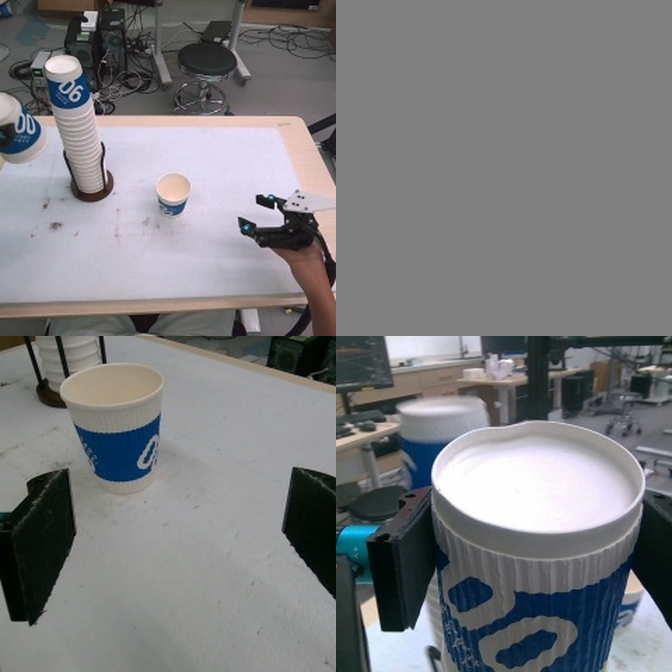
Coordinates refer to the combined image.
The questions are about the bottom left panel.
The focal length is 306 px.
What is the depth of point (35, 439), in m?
0.35
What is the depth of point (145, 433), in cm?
23.3
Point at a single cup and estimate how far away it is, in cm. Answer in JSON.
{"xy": [118, 426], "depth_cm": 21.7}
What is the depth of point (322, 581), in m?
0.09
